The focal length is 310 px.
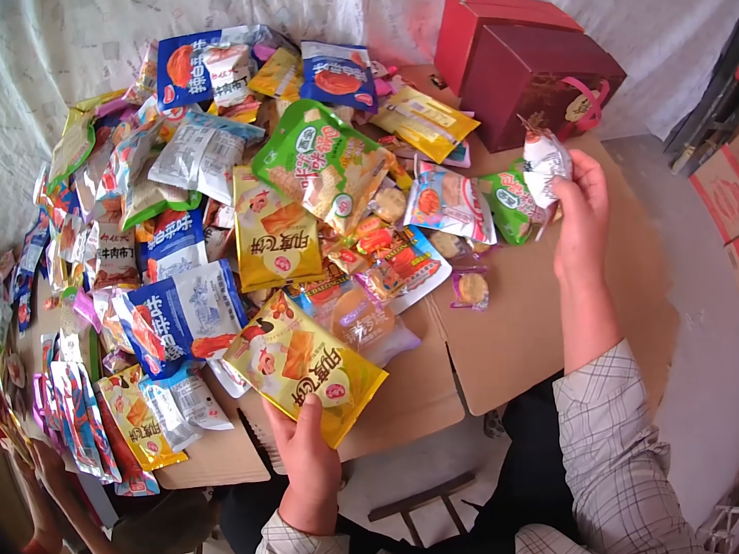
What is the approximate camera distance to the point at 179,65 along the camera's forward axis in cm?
32.0

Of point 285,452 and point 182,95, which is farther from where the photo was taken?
point 182,95

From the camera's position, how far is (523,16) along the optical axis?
34.1cm

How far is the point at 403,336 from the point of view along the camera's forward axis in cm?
36.1

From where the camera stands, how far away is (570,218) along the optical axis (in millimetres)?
249

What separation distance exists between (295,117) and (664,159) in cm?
181.8

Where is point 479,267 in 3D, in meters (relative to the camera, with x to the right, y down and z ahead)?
(0.148, -0.012, 0.402)

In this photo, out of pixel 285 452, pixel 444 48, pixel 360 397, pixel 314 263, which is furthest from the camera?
pixel 444 48

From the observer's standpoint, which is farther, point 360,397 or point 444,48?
point 444,48

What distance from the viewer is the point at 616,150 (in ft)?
3.403

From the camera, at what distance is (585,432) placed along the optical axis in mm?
244

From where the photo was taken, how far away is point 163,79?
1.046ft

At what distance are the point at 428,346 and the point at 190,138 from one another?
0.392 meters

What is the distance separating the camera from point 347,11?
383 millimetres

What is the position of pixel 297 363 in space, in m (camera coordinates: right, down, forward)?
(-0.078, 0.092, 0.319)

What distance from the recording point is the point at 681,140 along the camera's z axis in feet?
3.005

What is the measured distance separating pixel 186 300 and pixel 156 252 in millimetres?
95

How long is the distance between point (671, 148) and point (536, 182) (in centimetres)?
173.8

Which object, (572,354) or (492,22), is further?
(492,22)

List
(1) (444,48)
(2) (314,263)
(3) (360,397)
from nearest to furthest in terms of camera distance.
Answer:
(3) (360,397), (2) (314,263), (1) (444,48)

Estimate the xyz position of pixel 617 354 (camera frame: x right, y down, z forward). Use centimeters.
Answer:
(24.9, 8.5, 23.6)

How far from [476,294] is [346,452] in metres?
0.265

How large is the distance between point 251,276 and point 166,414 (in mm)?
222
